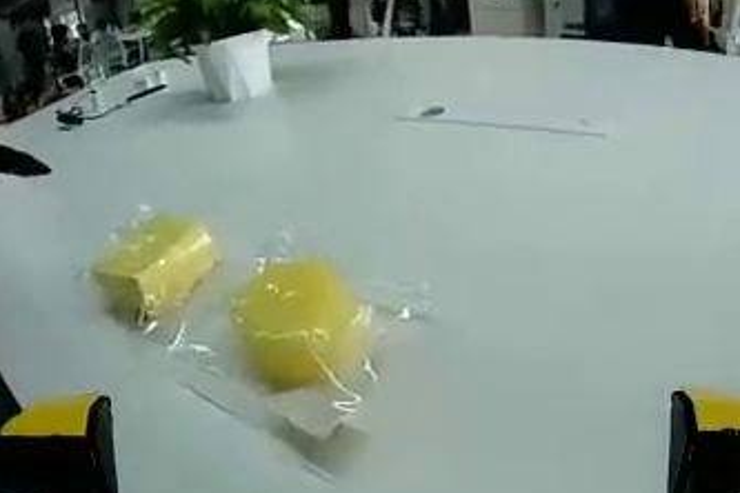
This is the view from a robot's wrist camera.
Q1. Counting items across the picture from one side, which side, left or right, should you count from for the round block located at [298, 323] to be counted before the rectangular block located at [154, 263]?
A: left
B: right
A1. B

Q2. After rotating the picture a whole turn, is the round block located at [298, 323] on the right or left of the rectangular block located at [154, 263]?
A: right
B: left
A2. A

